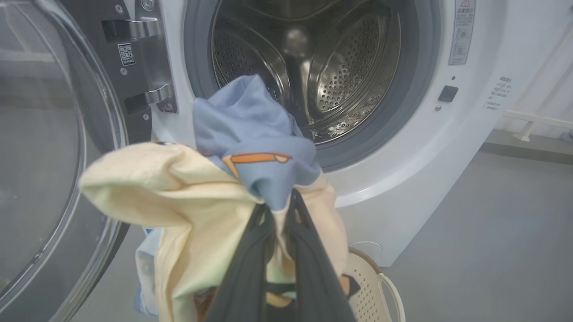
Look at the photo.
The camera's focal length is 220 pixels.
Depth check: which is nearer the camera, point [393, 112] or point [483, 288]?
Point [393, 112]
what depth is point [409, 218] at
0.427 m
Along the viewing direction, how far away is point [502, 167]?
1.033 m
